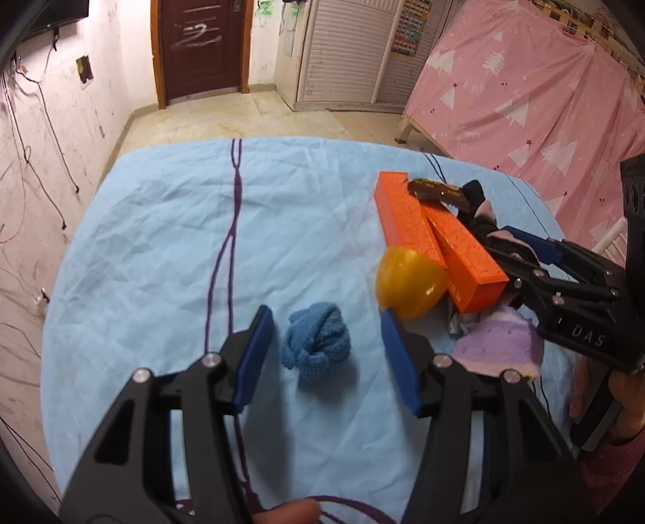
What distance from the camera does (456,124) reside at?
4.130 feet

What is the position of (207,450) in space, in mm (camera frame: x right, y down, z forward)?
(-28, 47, 40)

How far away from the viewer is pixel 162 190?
15.7cm

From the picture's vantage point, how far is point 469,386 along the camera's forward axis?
0.061m

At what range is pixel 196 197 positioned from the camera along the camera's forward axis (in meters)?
0.161

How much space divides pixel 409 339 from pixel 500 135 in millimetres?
1529

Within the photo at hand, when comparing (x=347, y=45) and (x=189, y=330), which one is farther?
(x=347, y=45)

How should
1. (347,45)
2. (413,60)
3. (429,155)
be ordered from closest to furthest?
(429,155) < (347,45) < (413,60)

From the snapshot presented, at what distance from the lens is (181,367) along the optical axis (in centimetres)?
9.9

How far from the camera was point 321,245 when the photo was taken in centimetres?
15.8

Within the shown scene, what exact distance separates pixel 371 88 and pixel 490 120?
1.218 metres

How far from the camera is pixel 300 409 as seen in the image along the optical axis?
10.1cm

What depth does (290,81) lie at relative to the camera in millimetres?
1671

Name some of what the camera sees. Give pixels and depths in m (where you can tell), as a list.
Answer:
- yellow plastic cup (409, 282): 0.117 m
- balled blue sock (318, 344): 0.098 m
- pink-covered bed (544, 92)
- light blue bedsheet (161, 225): 0.142 m
- purple cloth (496, 342): 0.098 m

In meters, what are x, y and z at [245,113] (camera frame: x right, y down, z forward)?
(-0.657, -1.151, 1.708)

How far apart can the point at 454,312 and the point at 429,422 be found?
2.62 inches

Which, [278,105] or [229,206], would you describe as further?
[278,105]

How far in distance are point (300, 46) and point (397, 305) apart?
2003 mm
